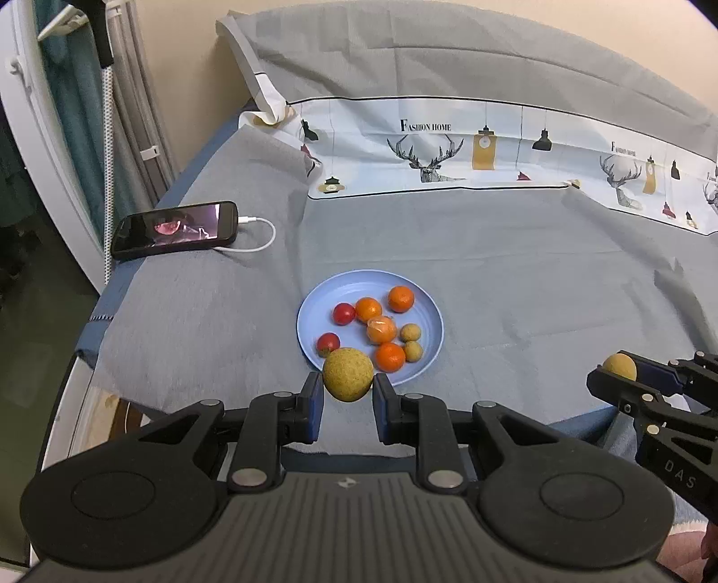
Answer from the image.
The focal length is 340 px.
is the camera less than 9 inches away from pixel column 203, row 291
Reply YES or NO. NO
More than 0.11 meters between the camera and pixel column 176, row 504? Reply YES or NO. NO
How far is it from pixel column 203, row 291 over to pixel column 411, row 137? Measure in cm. ~63.2 centimeters
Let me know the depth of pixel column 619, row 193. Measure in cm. 73.0 centimeters.
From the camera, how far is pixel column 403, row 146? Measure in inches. 29.6 inches, roughly.
